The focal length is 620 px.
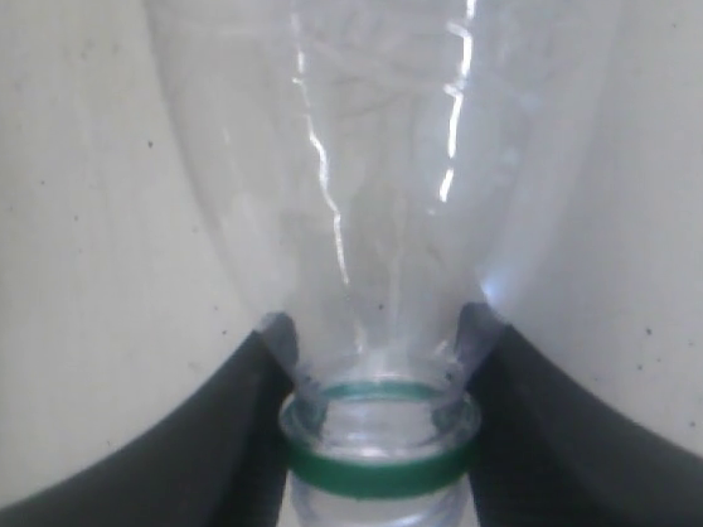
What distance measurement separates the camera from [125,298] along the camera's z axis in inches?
6.84

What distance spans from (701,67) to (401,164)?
62mm

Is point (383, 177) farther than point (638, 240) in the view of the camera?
Yes

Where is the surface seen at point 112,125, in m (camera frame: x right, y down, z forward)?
(-0.063, -0.037, 0.167)

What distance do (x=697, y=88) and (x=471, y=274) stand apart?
56 mm

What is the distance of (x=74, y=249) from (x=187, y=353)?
0.046m

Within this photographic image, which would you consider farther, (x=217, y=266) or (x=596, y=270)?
(x=217, y=266)

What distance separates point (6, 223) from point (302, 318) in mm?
101

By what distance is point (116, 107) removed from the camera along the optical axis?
0.165 metres

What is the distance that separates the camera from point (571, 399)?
92mm

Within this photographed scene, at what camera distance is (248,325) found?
0.159 m

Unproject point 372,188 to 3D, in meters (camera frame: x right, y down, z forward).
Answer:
(0.005, -0.018, 0.145)

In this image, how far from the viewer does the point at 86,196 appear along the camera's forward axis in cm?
17.4

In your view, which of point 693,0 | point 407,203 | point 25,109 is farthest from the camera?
point 25,109

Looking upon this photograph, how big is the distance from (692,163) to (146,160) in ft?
0.417

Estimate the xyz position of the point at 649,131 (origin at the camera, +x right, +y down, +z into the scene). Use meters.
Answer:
(0.054, -0.024, 0.112)

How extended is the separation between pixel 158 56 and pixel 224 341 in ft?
0.244

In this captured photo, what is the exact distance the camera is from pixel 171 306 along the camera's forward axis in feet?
0.550

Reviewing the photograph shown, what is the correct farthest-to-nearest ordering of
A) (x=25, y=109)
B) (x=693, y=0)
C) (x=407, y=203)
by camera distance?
(x=25, y=109), (x=407, y=203), (x=693, y=0)

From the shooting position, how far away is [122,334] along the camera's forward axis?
0.176 m

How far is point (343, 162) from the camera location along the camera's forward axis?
14.7 centimetres

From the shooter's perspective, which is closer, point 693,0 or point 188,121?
point 693,0

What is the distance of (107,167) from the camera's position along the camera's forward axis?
0.169m
